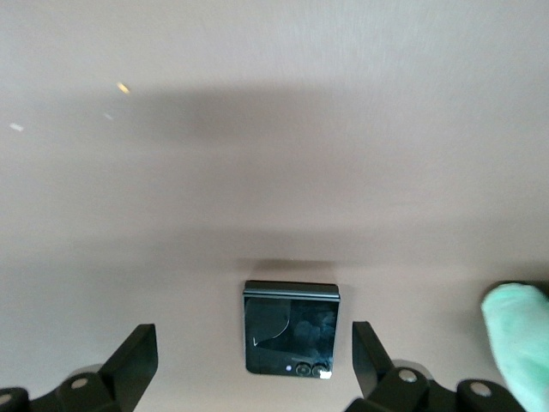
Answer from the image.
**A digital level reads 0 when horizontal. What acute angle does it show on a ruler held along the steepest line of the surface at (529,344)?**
87 deg

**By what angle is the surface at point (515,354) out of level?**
90 deg

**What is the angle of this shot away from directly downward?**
22 deg

